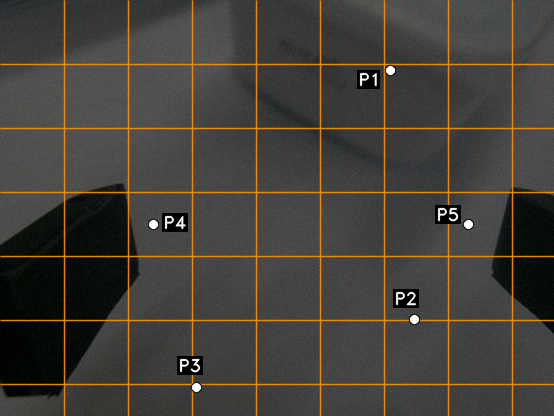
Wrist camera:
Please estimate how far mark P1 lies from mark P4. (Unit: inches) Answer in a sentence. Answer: distance from mark P1 to mark P4 is roughly 3.7 inches
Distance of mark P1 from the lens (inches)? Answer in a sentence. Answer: Relative to the camera, mark P1 sits at a depth of 4.5 inches.
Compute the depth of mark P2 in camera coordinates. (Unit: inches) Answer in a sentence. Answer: The picture puts mark P2 at a depth of 4.8 inches.
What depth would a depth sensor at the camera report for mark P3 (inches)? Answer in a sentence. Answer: The distance between the lens and mark P3 is 4.2 inches.
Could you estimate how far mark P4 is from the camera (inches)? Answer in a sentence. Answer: The distance between the lens and mark P4 is 5.2 inches.
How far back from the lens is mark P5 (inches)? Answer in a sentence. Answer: The camera sees mark P5 at a depth of 5.5 inches.
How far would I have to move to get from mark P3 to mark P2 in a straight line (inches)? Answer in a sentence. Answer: Mark P3 and mark P2 sit about 2.8 inches from each other.
